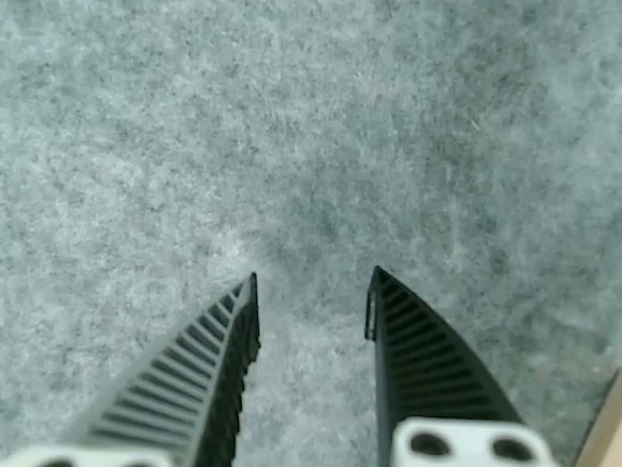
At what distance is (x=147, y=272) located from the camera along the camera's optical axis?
0.143 meters

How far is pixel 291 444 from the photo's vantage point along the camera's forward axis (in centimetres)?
15.5

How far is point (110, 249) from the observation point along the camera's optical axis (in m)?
0.141

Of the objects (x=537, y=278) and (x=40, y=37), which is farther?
(x=537, y=278)

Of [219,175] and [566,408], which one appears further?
[566,408]

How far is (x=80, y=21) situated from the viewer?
0.130 m

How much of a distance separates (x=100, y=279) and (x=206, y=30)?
7.7 centimetres

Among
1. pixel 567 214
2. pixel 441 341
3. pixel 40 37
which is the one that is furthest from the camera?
pixel 567 214

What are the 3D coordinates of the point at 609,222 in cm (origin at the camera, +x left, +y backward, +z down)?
(-9.2, -15.2, -0.4)

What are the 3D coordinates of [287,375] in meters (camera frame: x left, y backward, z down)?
(0.007, -0.151, 0.044)

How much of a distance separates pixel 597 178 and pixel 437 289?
59mm

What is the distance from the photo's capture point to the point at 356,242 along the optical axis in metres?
0.146

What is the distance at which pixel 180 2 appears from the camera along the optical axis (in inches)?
5.17

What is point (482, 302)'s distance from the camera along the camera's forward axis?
15.2 cm

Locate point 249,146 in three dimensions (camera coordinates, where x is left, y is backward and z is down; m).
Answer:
(0.017, -0.138, -0.025)

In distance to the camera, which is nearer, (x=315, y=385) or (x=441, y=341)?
(x=441, y=341)

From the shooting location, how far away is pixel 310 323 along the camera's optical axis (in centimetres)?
14.9

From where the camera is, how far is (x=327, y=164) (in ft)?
0.464

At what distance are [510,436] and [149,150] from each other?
0.111 meters

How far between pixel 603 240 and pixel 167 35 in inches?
5.60

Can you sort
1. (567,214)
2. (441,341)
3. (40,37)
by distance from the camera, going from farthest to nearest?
(567,214) → (40,37) → (441,341)

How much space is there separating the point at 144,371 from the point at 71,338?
67 millimetres
